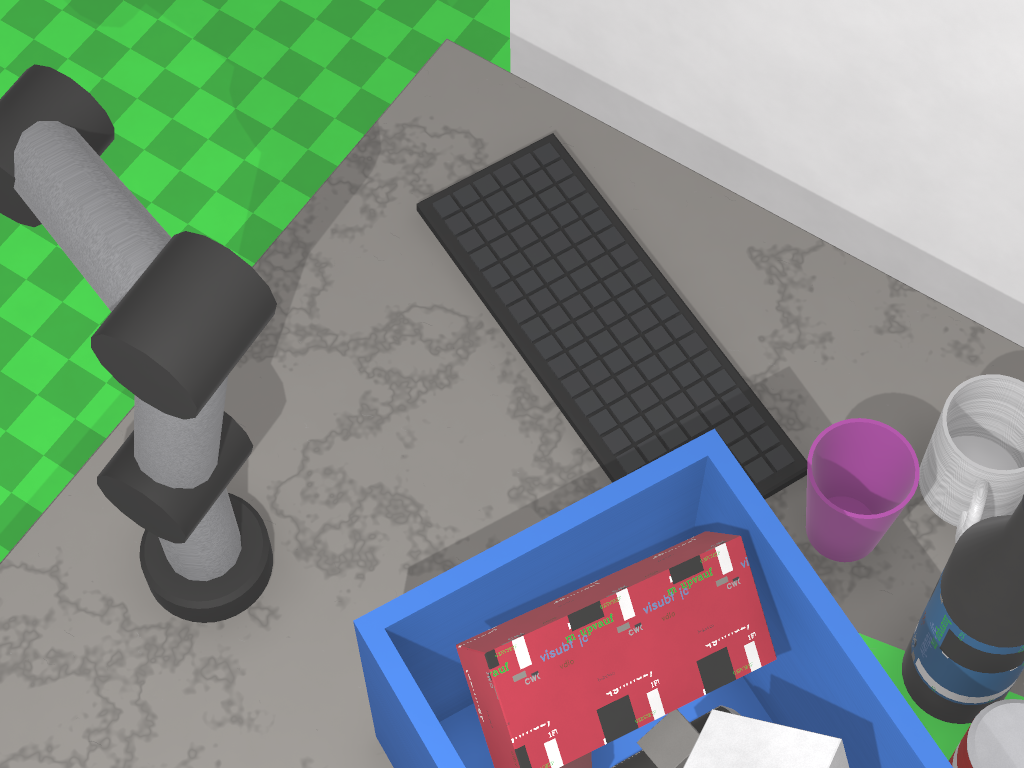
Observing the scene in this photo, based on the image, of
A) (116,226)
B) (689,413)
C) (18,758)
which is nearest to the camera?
(116,226)

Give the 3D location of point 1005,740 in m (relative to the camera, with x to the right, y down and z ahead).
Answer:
(0.315, 0.227, 1.280)

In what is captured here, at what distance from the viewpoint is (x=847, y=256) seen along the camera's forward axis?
159.7 centimetres

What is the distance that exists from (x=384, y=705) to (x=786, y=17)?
66.6cm

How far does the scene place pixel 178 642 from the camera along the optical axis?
1.44 meters

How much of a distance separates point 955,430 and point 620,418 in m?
0.25

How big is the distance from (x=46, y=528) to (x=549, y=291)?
0.42m

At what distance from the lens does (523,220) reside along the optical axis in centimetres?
159.3

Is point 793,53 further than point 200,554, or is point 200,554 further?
point 793,53

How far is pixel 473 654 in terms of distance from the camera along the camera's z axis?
3.854 feet

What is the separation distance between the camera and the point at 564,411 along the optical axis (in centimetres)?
152.0

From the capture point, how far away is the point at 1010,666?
1.32m

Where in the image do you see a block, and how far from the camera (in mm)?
(670,741), 1213 mm

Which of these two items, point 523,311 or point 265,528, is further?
point 523,311

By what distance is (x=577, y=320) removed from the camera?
5.083ft

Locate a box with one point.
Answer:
(617,653)

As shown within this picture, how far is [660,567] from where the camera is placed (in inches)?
48.24

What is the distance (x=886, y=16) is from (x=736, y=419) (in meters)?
0.33

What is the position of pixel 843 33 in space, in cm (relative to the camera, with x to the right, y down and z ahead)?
(26.0, -27.5, 157.5)
